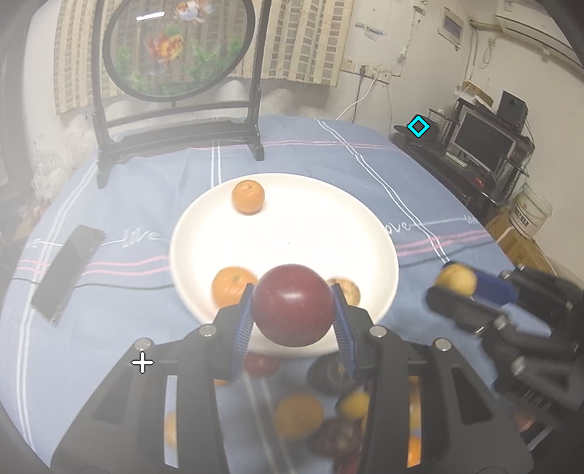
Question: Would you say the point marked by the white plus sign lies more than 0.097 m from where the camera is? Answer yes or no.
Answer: no

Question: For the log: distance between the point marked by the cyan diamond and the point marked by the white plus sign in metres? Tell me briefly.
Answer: Estimated: 1.405 m.

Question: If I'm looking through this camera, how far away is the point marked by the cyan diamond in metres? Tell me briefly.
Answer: I'd say 1.033 m.

